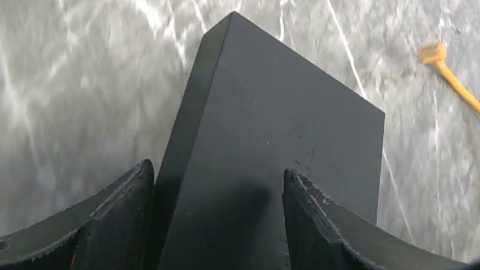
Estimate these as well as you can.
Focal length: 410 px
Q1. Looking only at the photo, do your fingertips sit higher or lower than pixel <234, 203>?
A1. higher

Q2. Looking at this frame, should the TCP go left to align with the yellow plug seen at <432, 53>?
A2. no

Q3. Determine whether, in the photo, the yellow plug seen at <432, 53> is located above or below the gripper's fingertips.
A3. above

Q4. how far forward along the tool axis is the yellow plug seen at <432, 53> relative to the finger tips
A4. 0.155 metres

